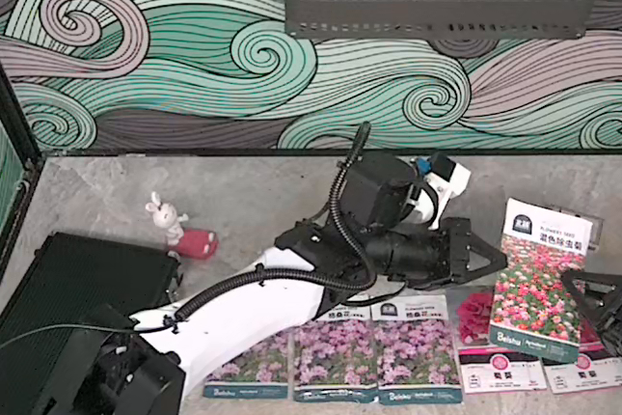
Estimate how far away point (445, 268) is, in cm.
72.9
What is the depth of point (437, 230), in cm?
75.5
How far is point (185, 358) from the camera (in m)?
0.51
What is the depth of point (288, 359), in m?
0.98
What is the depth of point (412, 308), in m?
1.02
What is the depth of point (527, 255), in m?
0.81
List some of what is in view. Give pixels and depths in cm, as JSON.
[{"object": "white rabbit figurine", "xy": [166, 214], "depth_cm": 104.7}, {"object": "pink small case", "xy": [194, 242], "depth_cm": 110.2}]
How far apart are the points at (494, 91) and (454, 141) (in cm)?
12.3
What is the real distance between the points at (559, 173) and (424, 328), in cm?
40.6
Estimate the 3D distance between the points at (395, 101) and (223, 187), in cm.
33.1
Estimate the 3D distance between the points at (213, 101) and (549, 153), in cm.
60.4
